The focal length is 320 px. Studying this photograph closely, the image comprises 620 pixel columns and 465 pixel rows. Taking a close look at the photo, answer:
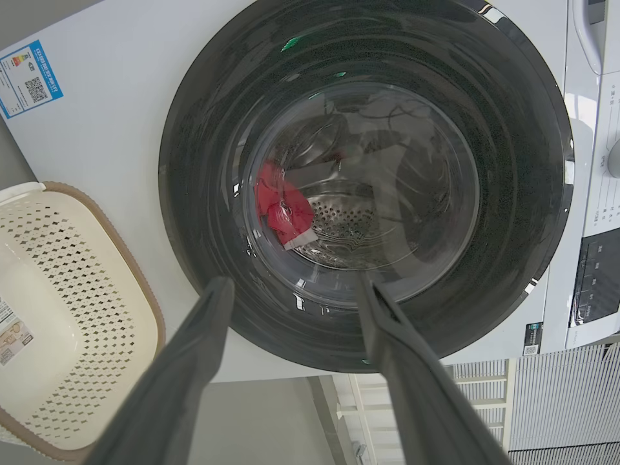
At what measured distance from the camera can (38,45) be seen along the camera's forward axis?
32.2cm

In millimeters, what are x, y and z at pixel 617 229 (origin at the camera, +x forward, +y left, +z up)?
(364, -360, 3)

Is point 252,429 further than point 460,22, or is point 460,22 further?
point 252,429

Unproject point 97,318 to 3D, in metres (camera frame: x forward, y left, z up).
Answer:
(0.451, 0.312, -0.127)

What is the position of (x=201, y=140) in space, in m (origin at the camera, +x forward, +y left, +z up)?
(0.325, 0.114, 0.096)

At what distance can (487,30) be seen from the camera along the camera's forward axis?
0.250m

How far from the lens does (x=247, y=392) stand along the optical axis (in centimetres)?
91.2

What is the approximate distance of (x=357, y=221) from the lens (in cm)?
45.7

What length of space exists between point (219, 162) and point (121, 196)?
0.526 ft

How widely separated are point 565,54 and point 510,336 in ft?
1.162

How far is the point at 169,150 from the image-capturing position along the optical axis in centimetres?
33.1

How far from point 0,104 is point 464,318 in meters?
0.631

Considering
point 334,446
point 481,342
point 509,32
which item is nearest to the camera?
point 509,32

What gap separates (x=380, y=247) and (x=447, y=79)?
0.237 m

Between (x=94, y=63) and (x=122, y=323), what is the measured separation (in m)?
0.344

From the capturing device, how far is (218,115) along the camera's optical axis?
311 millimetres

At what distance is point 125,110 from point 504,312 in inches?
19.54

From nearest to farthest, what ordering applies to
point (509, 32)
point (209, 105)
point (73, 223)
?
1. point (509, 32)
2. point (209, 105)
3. point (73, 223)

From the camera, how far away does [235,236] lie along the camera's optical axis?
394 millimetres

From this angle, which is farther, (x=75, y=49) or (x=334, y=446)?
(x=334, y=446)

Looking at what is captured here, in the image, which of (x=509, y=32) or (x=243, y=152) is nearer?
(x=509, y=32)

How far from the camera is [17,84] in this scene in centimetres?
34.6

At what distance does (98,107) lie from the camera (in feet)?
1.144
